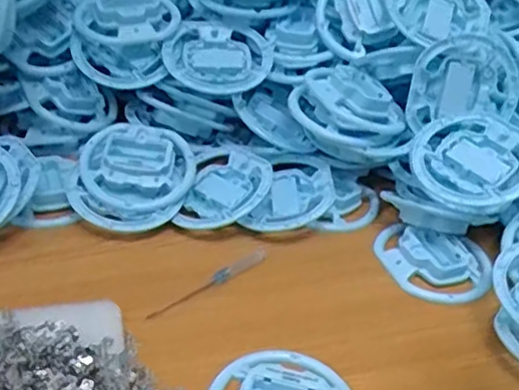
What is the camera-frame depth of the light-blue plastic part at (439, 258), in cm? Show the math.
Opposite edges: (372, 250), (491, 276)
True size across the line of sight ≈ 10.6 cm
Apparent size = √((491 − 372)² + (276 − 250)²) = 122 px
Focal length ≈ 660 px
Depth = focal length × true size / apparent size = 660 × 10.6 / 122 = 57.3 cm
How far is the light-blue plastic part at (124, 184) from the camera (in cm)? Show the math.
Opposite edges: (69, 178), (195, 178)
True size across the line of sight ≈ 11.6 cm
Apparent size = 195 − 69 = 126 px
Depth = focal length × true size / apparent size = 660 × 11.6 / 126 = 60.8 cm
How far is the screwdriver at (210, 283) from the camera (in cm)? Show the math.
Opposite edges: (145, 317), (266, 253)
True size across the line of sight ≈ 11.2 cm
Apparent size = √((266 − 145)² + (317 − 253)²) = 137 px
Depth = focal length × true size / apparent size = 660 × 11.2 / 137 = 54.0 cm
